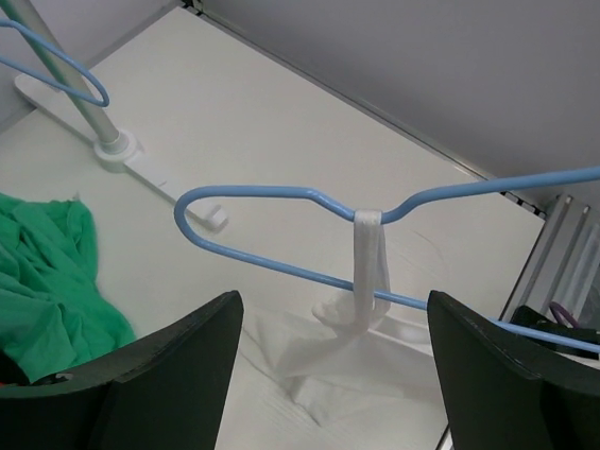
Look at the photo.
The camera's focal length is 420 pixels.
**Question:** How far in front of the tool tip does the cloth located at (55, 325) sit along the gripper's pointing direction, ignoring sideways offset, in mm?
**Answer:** About 120 millimeters, forward only.

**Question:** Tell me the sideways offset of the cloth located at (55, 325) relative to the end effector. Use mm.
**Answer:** Roughly 277 millimeters left for the cloth located at (55, 325).

